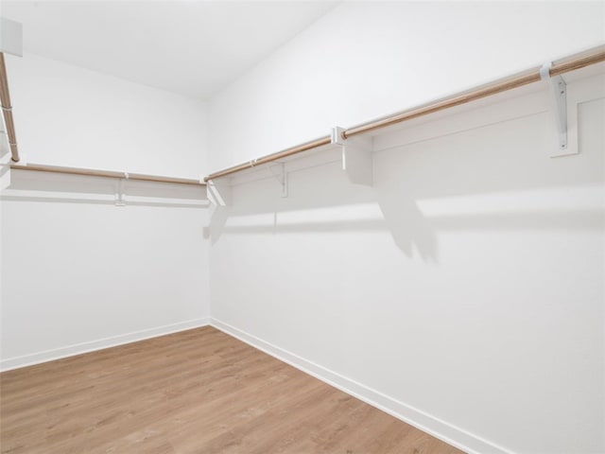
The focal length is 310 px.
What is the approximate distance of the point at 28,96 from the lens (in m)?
2.47

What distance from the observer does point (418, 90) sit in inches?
63.4

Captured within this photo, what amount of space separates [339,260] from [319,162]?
2.28 ft

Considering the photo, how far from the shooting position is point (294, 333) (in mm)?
2357

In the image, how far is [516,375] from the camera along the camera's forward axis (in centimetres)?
129

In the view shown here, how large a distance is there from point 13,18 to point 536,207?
334 cm

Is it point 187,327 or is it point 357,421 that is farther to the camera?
point 187,327

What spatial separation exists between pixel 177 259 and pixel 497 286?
285 centimetres

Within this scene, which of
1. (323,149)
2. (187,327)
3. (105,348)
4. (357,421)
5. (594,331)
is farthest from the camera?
(187,327)

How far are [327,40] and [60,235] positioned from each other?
103 inches

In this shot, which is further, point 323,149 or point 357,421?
point 323,149

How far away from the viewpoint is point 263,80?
2.67m

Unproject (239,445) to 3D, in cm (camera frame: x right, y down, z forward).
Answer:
(-30, 105, 149)

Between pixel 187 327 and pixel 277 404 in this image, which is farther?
pixel 187 327

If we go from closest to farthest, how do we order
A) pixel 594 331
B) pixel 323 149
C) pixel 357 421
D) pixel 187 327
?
1. pixel 594 331
2. pixel 357 421
3. pixel 323 149
4. pixel 187 327

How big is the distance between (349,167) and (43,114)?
2.59m

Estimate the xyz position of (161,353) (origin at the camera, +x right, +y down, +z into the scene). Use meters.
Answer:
(-1.19, 1.07, 2.62)

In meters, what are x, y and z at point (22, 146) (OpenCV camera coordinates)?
(-2.21, -0.64, 2.45)

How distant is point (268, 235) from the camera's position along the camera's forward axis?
8.55ft

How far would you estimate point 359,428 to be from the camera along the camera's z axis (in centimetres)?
159

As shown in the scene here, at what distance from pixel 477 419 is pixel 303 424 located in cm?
84

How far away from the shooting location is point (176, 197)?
3.23 m

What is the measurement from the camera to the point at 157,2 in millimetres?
1978
